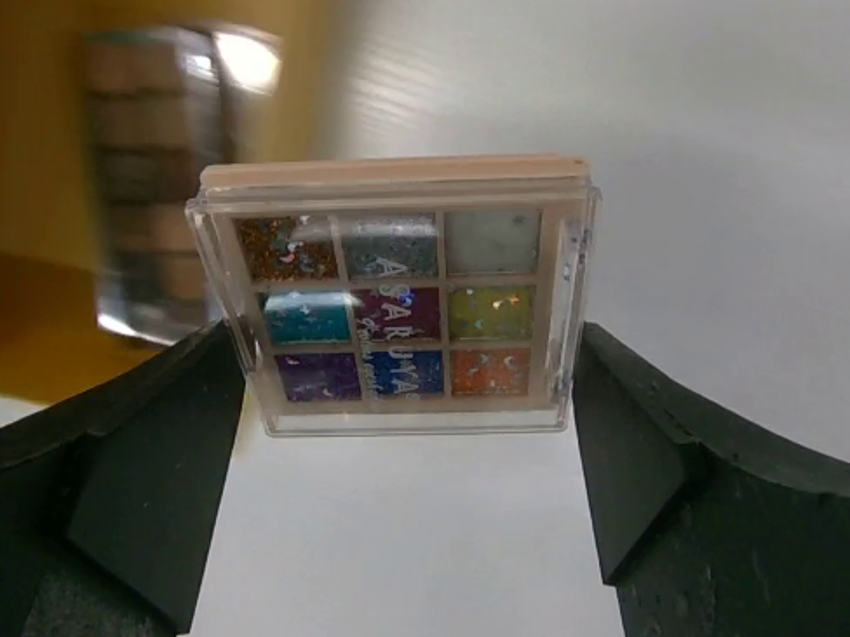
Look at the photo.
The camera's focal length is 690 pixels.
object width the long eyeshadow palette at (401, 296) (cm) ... 7
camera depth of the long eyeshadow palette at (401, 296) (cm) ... 13
